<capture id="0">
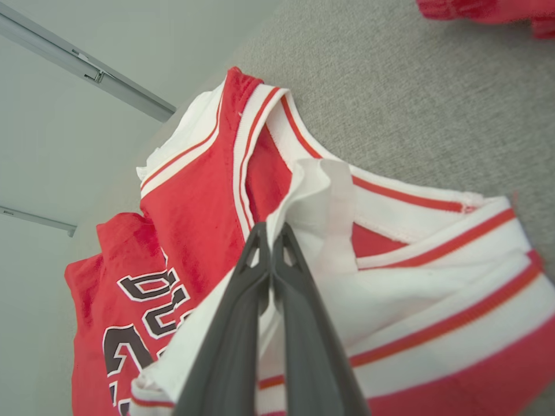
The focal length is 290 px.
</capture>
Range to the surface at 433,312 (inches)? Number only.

3.3

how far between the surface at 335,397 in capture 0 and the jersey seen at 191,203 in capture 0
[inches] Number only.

7.3

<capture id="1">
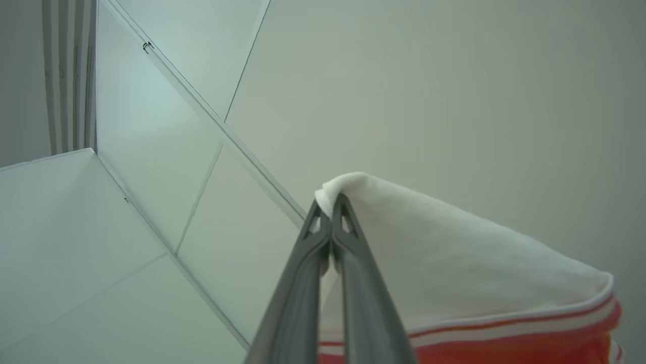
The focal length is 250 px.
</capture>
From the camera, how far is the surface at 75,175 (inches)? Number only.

40.9

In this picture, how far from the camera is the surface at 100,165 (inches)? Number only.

43.3

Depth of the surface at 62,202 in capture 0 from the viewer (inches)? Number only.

42.7

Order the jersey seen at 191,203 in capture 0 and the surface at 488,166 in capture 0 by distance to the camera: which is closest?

surface at 488,166 in capture 0

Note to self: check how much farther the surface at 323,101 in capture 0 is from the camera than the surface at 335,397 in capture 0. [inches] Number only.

4.4

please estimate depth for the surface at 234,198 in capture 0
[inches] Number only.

6.9

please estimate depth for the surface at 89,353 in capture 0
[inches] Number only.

10.6

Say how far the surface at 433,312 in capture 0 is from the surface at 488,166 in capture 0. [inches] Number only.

2.4

